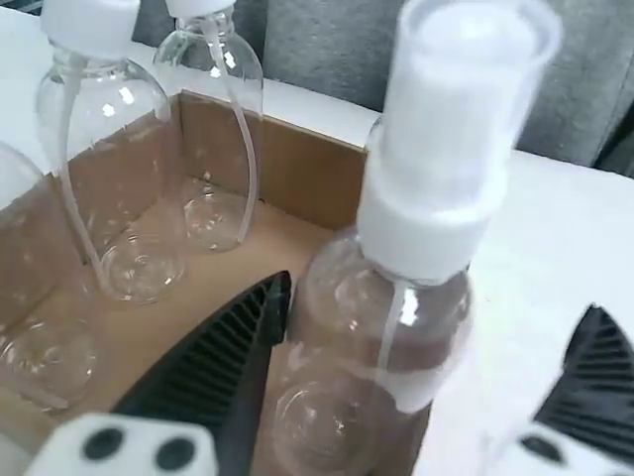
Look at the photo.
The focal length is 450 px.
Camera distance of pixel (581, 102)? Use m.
The depth is 0.287 m.
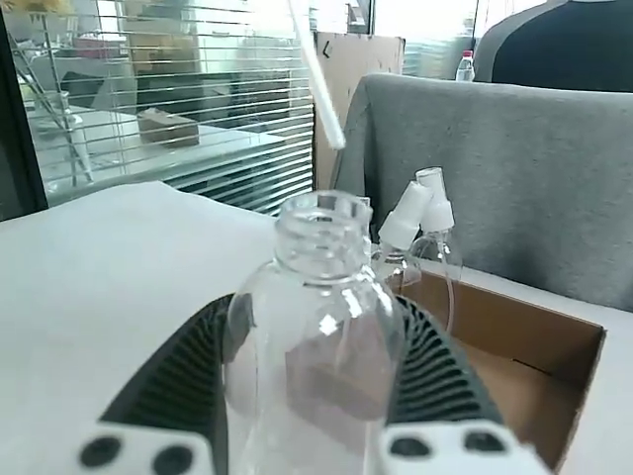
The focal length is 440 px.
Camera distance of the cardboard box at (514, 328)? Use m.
The depth is 0.336 m.
